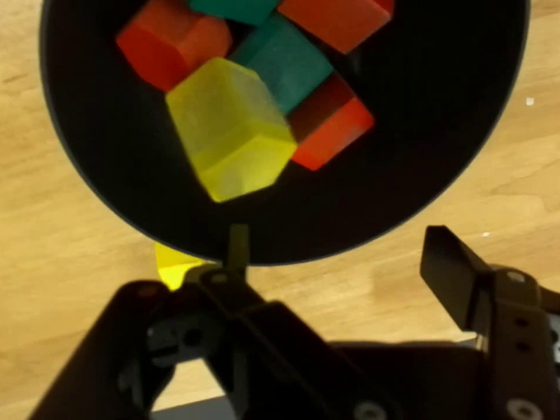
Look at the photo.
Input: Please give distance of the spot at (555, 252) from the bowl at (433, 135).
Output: Roughly 9 inches.
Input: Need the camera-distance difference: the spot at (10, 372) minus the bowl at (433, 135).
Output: Roughly 6 inches.
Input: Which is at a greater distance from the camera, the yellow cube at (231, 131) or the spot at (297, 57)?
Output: The spot at (297, 57).
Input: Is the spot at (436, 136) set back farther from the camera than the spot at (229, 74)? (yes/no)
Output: Yes.
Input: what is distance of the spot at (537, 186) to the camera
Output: Roughly 12 inches.
